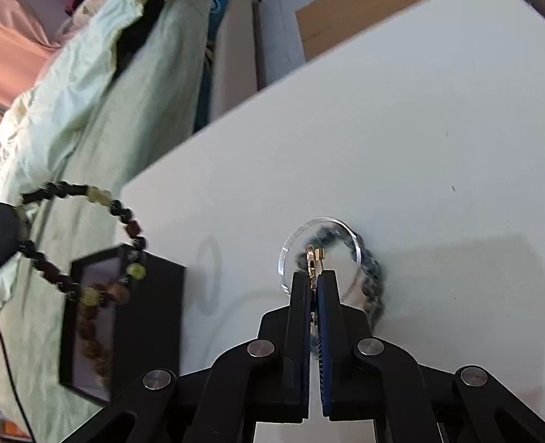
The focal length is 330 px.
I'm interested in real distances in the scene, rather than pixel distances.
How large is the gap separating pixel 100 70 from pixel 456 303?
79.2 cm

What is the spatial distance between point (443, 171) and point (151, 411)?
0.17m

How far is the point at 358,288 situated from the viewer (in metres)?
0.17

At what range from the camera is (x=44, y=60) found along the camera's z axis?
1504 mm

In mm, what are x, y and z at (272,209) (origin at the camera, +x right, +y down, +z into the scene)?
(0, -8, 222)

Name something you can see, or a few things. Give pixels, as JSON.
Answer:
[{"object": "small gold clasp", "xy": [316, 258]}, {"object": "grey bead bracelet", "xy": [373, 291]}]

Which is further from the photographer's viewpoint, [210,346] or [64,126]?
[64,126]

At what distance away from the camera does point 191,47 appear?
2.167 ft

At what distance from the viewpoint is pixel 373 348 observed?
80 millimetres

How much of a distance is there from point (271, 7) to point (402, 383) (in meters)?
1.58

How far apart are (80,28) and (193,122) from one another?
1.60m

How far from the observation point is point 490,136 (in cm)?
14.3

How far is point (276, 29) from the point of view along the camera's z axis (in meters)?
1.19

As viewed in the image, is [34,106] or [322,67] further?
[34,106]

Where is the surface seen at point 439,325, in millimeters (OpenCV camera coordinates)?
(75, 49, 134)

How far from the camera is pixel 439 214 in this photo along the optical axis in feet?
0.50

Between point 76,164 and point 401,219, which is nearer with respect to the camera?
point 401,219

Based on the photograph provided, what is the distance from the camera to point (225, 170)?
0.880 feet
